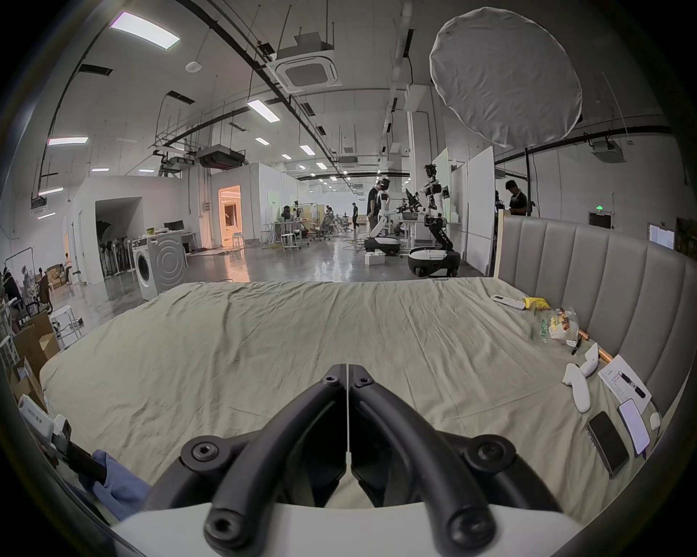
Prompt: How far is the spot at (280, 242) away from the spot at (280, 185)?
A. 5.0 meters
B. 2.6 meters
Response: B.

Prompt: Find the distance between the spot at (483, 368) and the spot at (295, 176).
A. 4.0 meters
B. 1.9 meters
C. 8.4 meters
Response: C.

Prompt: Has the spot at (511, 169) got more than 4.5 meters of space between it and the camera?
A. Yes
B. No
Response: A.

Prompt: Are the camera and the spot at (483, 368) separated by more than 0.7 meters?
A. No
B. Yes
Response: A.

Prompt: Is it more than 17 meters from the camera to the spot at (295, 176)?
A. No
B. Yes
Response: A.

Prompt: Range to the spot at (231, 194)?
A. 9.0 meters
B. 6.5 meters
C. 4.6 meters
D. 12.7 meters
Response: B.

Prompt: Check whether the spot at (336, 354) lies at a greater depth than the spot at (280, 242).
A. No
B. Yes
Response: A.

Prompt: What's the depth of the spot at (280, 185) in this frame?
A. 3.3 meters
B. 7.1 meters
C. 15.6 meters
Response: B.

